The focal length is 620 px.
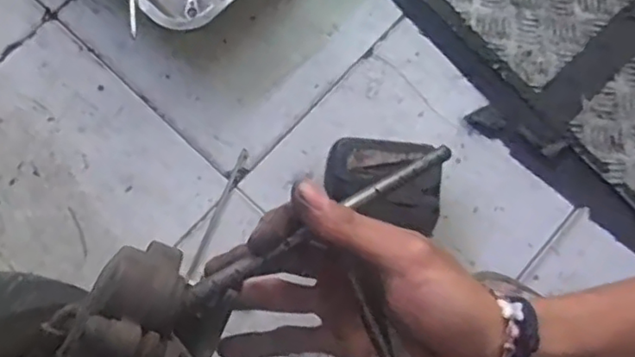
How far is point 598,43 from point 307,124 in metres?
0.362

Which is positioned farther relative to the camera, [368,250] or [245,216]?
[245,216]

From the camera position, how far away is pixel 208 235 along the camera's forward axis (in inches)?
26.80

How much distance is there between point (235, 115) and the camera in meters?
0.709

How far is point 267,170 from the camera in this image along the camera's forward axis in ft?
2.288

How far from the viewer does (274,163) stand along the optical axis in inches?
27.51

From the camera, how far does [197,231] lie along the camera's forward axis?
0.682 m

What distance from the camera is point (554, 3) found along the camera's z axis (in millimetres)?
751

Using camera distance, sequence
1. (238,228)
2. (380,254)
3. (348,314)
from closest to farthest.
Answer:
1. (380,254)
2. (348,314)
3. (238,228)

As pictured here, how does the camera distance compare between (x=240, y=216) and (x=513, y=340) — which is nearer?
(x=513, y=340)

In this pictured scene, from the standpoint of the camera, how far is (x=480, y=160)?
28.04 inches

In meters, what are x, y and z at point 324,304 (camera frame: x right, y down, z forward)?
(0.004, 0.074, 0.360)

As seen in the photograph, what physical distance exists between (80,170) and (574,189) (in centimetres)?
56.0

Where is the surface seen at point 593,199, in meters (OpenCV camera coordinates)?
(0.314, 0.024, 0.703)

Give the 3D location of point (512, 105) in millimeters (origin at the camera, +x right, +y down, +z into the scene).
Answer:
(227, -85, 716)

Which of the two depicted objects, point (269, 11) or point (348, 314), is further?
point (269, 11)

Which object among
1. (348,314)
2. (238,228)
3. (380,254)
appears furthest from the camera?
(238,228)

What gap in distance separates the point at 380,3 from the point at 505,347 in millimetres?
528

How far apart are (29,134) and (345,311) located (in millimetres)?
498

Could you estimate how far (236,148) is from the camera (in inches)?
27.57

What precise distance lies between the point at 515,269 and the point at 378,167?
0.204m

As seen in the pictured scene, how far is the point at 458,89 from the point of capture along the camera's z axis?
2.368 ft

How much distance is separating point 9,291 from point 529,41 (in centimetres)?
61.1
